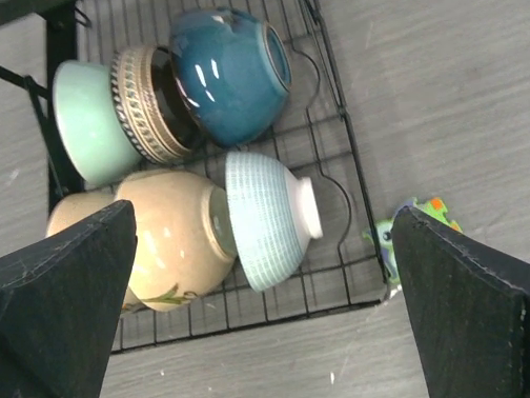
How much jaw opening does the light teal bowl @ (x=102, y=154) require?
Answer: 4.7 cm
Roughly how long would you say the light teal bowl @ (x=102, y=154) is?
Answer: 11.2 cm
Find the depth of the light teal bowl @ (x=102, y=154).
Answer: 38.8 cm
